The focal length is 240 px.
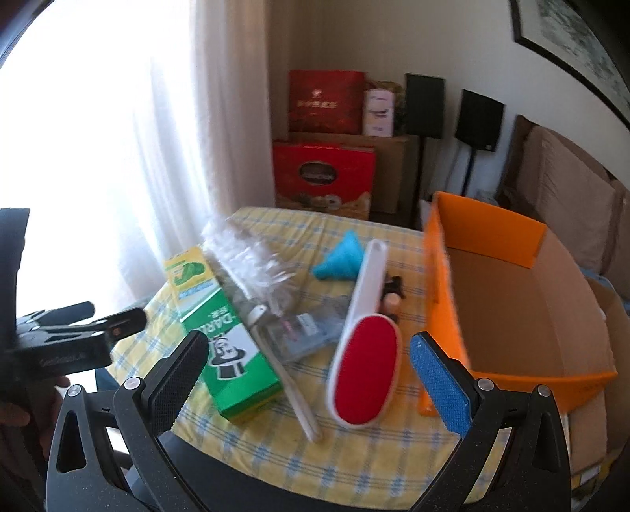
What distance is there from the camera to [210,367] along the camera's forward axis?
0.17 metres

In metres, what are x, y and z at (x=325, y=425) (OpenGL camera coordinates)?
(0.015, -0.140, -0.174)

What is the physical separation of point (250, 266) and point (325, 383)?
0.14 m

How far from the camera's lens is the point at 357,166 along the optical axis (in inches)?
24.76

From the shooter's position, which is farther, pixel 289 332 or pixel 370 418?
pixel 289 332

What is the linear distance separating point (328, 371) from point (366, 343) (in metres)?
0.05

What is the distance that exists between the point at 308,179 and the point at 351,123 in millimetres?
221

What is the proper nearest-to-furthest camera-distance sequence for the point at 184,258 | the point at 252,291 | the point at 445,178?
the point at 252,291 → the point at 184,258 → the point at 445,178

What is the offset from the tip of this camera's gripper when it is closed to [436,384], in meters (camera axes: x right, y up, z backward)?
(0.047, -0.010, 0.056)

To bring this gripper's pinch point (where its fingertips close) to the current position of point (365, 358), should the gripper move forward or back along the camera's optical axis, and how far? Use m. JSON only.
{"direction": "forward", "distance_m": 0.056}

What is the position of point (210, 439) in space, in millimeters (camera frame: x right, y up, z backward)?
(-86, -156, -157)

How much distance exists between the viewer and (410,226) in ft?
2.49

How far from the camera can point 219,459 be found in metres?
0.14

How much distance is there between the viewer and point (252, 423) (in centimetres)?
17.3

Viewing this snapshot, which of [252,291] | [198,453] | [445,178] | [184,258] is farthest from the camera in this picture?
[445,178]

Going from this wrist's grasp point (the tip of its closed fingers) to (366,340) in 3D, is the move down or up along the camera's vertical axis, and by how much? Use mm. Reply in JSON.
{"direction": "down", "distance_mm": 31}

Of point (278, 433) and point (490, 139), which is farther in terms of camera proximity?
point (490, 139)

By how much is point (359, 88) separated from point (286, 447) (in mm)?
805

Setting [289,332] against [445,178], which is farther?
[445,178]

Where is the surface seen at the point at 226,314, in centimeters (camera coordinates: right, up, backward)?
(-7.8, -5.0, -21.8)

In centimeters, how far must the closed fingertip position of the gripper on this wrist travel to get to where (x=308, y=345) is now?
9.5

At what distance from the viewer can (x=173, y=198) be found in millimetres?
436

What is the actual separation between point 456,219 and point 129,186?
1.948ft

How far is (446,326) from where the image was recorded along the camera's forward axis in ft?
0.57

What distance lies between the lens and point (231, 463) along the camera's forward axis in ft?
0.47

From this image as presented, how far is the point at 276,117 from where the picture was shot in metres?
0.66

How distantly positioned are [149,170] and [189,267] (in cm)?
26.9
